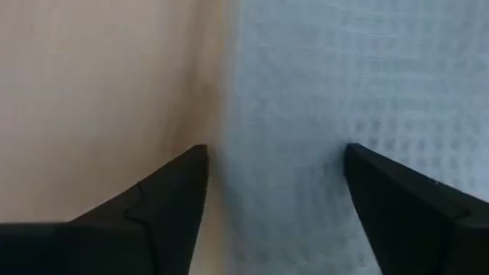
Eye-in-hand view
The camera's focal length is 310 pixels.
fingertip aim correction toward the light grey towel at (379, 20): 37 millimetres to the right, 46 millimetres up
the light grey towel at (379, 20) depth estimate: 111 millimetres
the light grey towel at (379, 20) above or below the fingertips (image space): above
